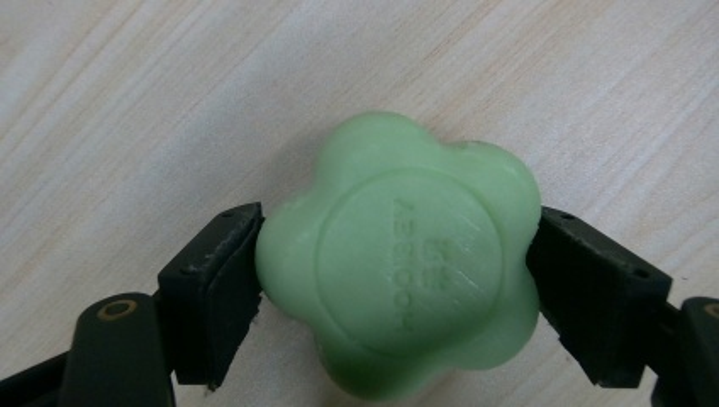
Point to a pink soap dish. Not in view.
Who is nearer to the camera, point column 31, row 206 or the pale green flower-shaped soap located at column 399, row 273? pale green flower-shaped soap located at column 399, row 273
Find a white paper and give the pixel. No white paper visible.
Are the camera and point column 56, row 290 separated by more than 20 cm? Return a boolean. False
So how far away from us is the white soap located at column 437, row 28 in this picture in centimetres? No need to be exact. Not in frame.
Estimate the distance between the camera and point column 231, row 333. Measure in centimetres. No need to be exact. 7
